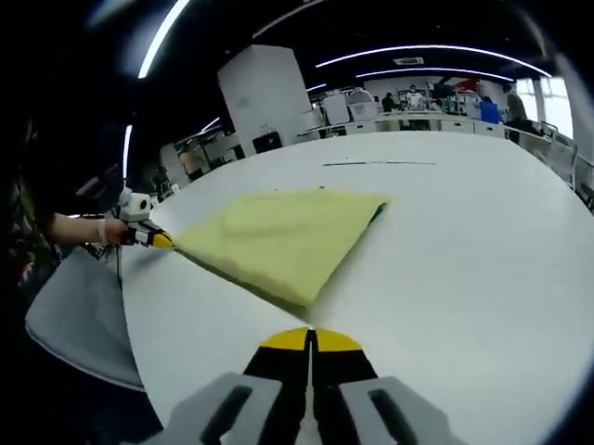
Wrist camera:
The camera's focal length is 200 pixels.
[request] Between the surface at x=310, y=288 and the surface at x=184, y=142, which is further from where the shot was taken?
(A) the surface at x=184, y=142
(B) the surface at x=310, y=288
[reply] (A)
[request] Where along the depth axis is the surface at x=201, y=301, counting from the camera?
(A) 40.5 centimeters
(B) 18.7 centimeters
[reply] (B)
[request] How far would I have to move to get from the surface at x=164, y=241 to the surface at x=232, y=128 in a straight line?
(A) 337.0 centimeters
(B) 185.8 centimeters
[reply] (A)
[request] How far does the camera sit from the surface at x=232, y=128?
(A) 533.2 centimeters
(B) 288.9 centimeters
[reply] (B)
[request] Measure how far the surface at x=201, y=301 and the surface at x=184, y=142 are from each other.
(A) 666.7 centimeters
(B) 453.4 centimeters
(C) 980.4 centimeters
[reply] (A)
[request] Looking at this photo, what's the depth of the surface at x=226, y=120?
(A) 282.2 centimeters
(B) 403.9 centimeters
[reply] (A)
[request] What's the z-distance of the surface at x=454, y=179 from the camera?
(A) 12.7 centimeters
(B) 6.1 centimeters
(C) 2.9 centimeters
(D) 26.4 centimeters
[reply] (D)
